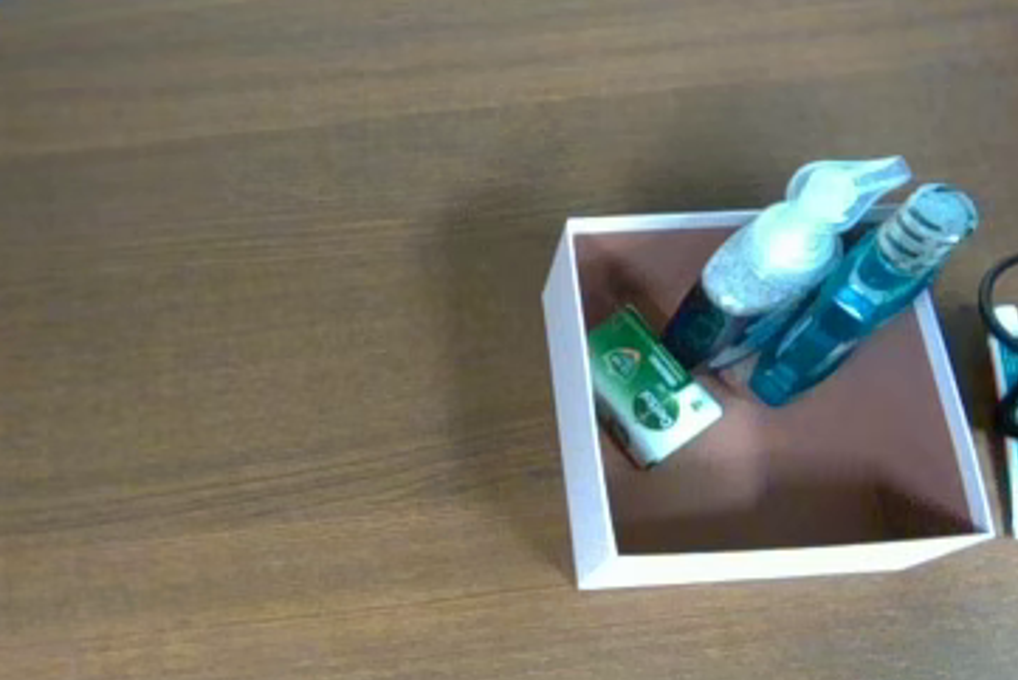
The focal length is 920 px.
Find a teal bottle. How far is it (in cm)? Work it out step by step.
Location: (889, 269)
Endpoints: (836, 271), (886, 321)
Apparent size = √((886 − 836)² + (321 − 271)²) = 71 px
Real size ≈ 3.5 cm
Depth = focal length × real size / apparent size = 920 × 3.5 / 71 = 45.4 cm
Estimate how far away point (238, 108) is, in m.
0.645
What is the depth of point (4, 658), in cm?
51.6
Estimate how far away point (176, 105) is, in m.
0.645
